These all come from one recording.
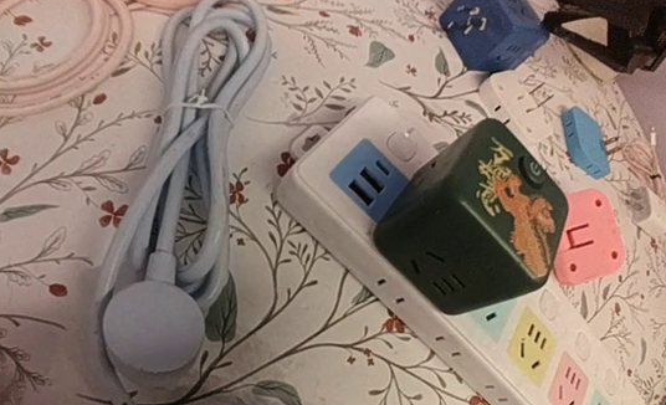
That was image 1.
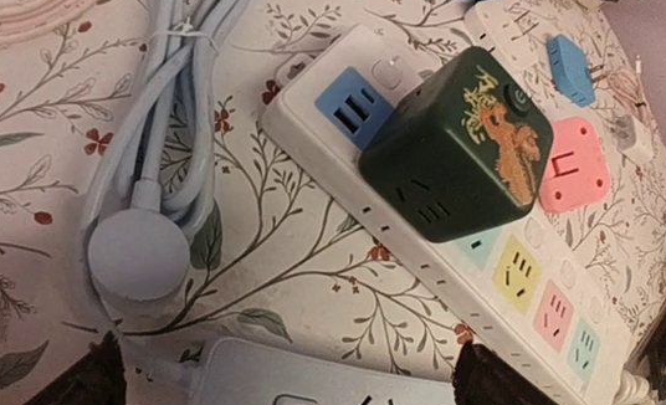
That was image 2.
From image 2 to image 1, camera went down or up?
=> up
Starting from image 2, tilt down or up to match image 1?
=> up
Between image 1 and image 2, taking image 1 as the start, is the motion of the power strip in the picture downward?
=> no
